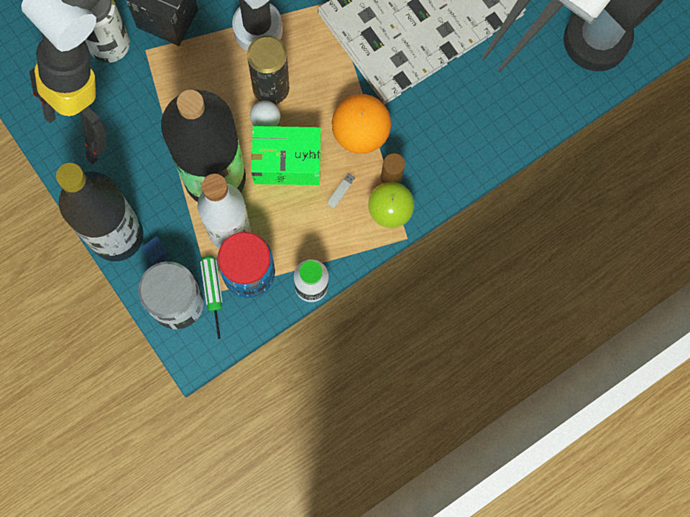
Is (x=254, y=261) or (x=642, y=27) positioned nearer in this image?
(x=254, y=261)

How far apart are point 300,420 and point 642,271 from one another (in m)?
0.732

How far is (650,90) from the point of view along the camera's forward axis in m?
2.294

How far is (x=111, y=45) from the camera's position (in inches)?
61.47

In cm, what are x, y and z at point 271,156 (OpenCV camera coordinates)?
(-10.0, -13.8, 152.9)

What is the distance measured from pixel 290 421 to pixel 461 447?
1.108ft

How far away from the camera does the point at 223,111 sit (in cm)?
134.4

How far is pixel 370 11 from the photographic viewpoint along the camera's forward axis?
1.626 metres

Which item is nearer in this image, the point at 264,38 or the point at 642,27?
the point at 264,38

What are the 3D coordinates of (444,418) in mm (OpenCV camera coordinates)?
(190, 307, 2149)

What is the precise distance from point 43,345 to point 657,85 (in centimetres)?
133.2

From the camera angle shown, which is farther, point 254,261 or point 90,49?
point 90,49

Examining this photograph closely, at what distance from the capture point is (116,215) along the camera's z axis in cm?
138.3

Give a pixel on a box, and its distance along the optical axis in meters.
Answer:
(286, 155), 1.530 meters

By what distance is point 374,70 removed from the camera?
5.274ft

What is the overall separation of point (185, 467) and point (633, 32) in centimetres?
113.5

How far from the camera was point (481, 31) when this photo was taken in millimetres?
1623

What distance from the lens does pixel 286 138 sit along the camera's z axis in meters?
1.535

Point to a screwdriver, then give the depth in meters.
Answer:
[212, 286], 1.535 meters
